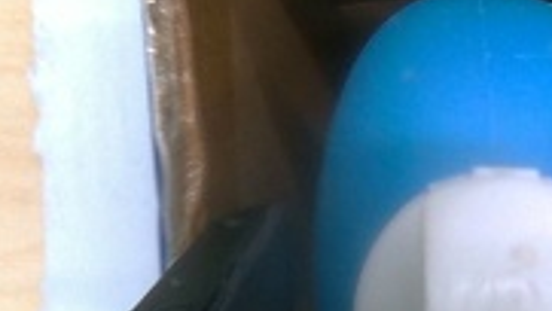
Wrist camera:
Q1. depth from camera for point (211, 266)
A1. 82mm.

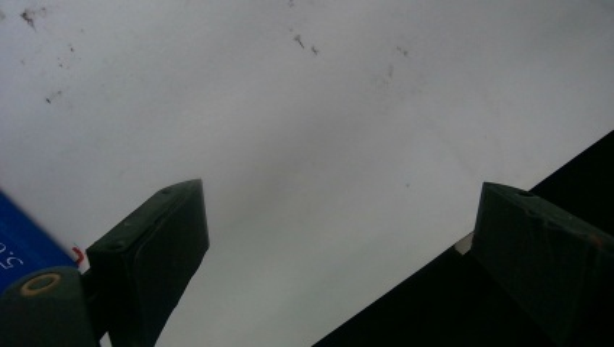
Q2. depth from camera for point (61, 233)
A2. 191mm.

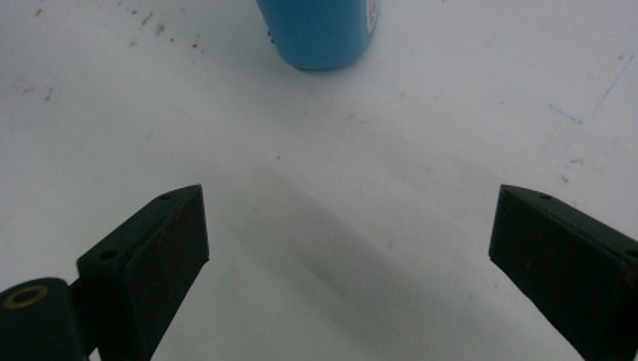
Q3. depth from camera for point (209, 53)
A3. 160mm.

